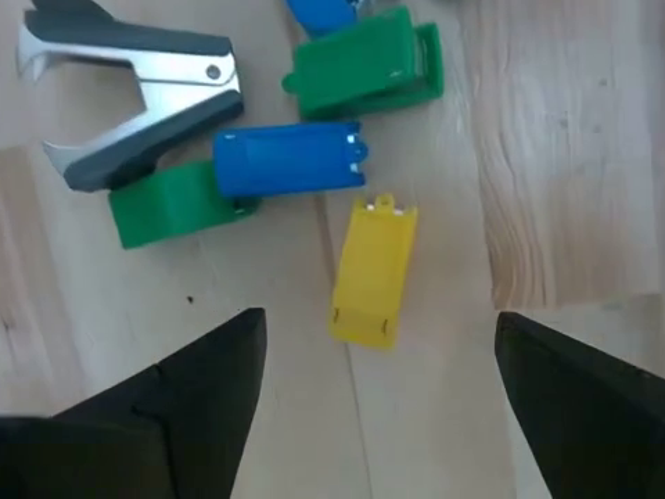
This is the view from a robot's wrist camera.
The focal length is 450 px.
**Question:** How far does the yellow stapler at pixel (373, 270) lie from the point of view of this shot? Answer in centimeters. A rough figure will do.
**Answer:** 11 centimeters

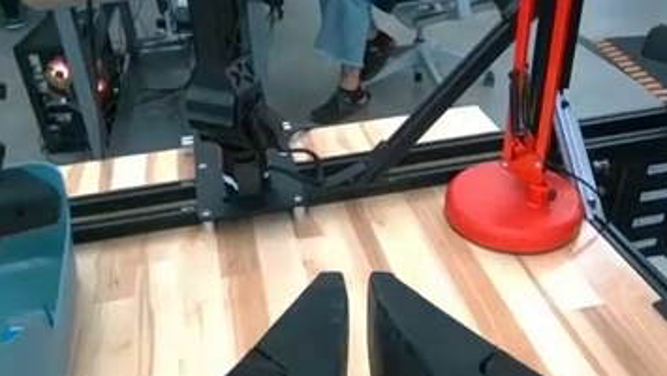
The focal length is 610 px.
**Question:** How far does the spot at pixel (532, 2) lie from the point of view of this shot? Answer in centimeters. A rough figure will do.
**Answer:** 58 centimeters

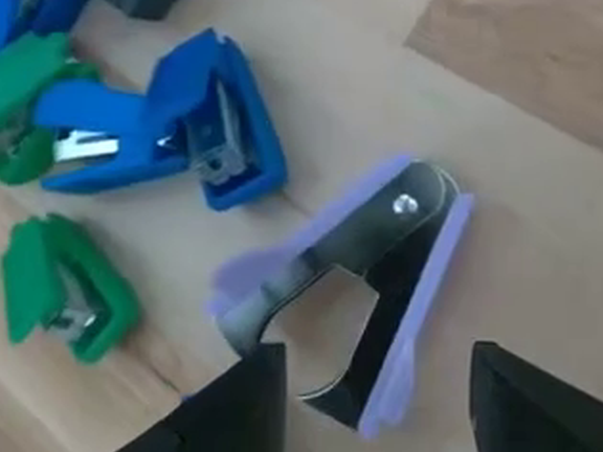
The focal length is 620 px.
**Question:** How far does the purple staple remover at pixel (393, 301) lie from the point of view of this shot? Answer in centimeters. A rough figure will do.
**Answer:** 13 centimeters

